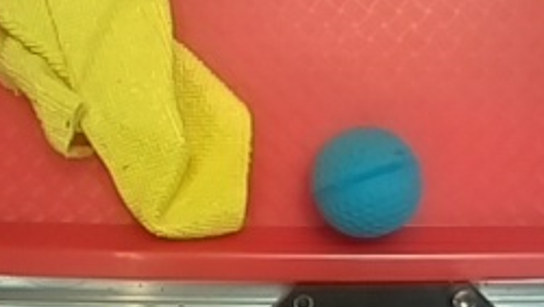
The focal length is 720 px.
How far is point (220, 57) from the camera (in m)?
0.286
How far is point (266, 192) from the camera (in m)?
0.283
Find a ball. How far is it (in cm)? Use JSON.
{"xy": [366, 175], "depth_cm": 25.2}
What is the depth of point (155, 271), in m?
0.268
